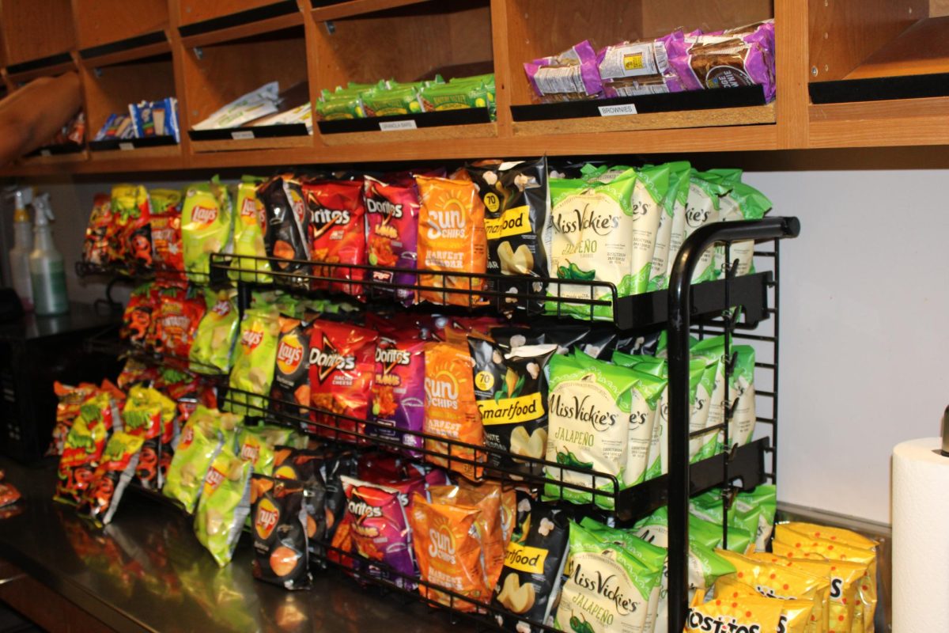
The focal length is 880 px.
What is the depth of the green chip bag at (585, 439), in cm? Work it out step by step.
Edges: (590, 356), (573, 503)
True span ≈ 22.6 cm
Apparent span = √((590 - 573)² + (503 - 356)²) = 148 px
Depth = focal length × true span / apparent span = 880 × 22.6 / 148 = 134.4 cm
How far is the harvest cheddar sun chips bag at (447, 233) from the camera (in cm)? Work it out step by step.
Edges: (451, 177), (453, 305)
True span ≈ 22.0 cm
Apparent span = √((453 - 451)² + (305 - 177)²) = 128 px
Depth = focal length × true span / apparent span = 880 × 22.0 / 128 = 151.2 cm
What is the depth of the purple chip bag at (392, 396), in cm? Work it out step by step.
Edges: (404, 339), (394, 449)
True span ≈ 20.5 cm
Apparent span = √((404 - 394)² + (449 - 339)²) = 110 px
Depth = focal length × true span / apparent span = 880 × 20.5 / 110 = 164.0 cm
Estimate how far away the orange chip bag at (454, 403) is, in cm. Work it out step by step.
Edges: (448, 342), (456, 472)
True span ≈ 22.9 cm
Apparent span = √((456 - 448)² + (472 - 342)²) = 130 px
Depth = focal length × true span / apparent span = 880 × 22.9 / 130 = 155.0 cm
